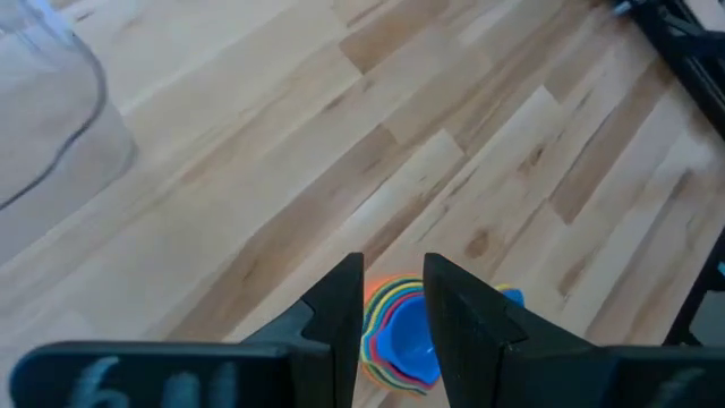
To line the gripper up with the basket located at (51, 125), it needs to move 23.9 cm left.
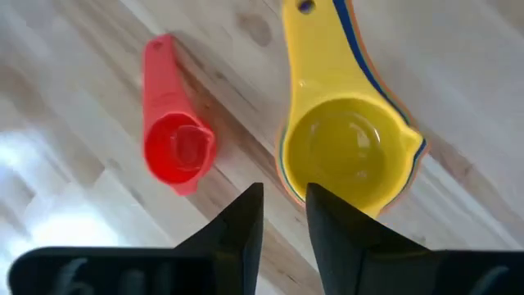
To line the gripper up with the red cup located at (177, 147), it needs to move 8.7 cm left.
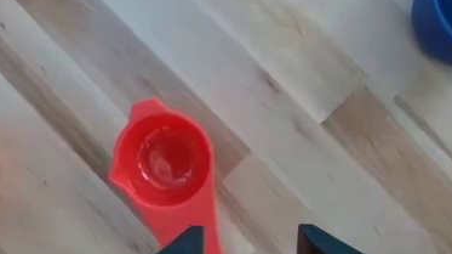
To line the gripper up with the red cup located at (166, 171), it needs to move 4.6 cm left.
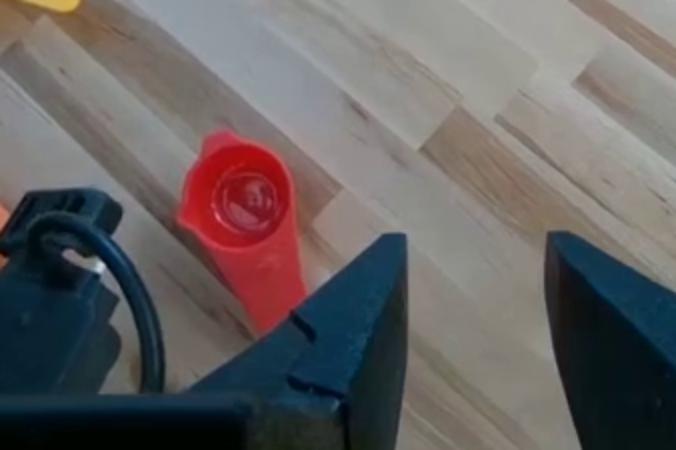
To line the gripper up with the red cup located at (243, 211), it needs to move 11.7 cm left.
